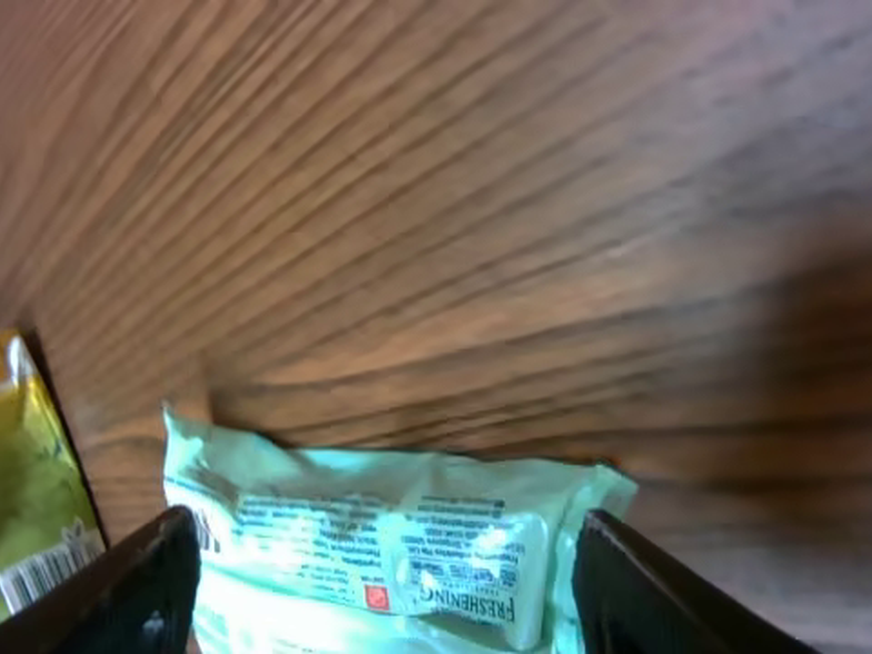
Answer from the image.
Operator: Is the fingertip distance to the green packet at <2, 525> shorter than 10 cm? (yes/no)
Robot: No.
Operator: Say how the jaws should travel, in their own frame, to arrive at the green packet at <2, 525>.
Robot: 13.9 cm left / 8.4 cm down / 9.0 cm forward.
